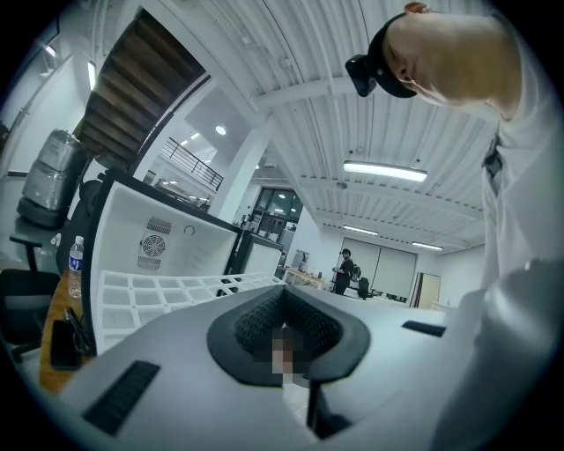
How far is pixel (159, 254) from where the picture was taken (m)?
The camera is separated from pixel (159, 254) by 0.391 meters.
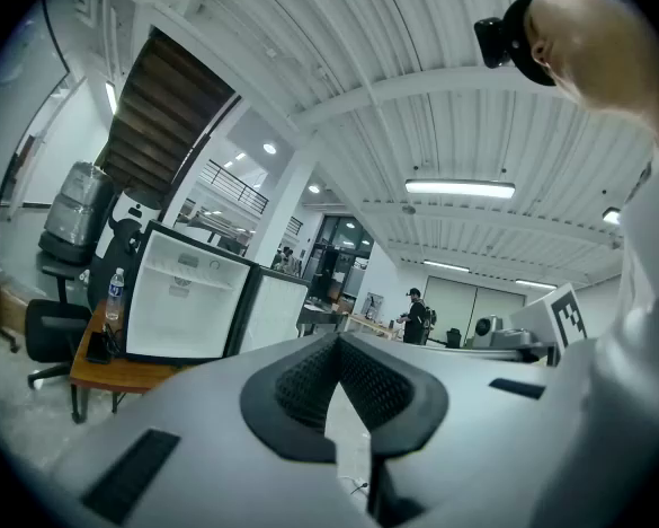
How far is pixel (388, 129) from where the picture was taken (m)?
The camera is separated from pixel (388, 129) by 1.200 meters.
